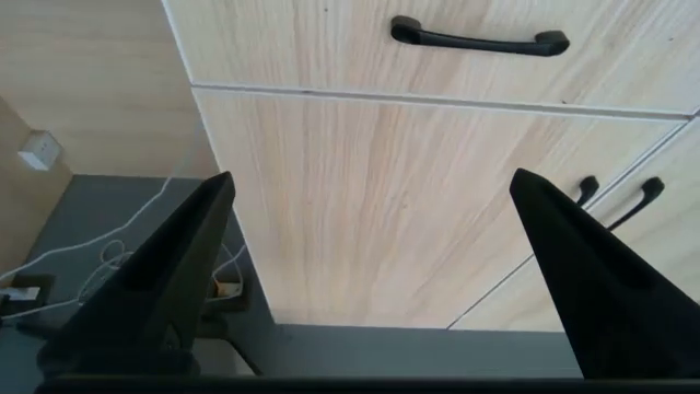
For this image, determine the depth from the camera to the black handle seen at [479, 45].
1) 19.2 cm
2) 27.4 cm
2
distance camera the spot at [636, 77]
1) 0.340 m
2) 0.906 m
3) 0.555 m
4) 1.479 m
1
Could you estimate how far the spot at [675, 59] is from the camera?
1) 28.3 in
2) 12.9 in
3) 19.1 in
2
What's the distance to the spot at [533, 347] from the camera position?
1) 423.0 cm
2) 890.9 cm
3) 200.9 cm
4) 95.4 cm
4
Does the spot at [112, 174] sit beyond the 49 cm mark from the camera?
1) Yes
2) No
1
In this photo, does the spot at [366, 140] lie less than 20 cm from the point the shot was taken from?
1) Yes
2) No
2
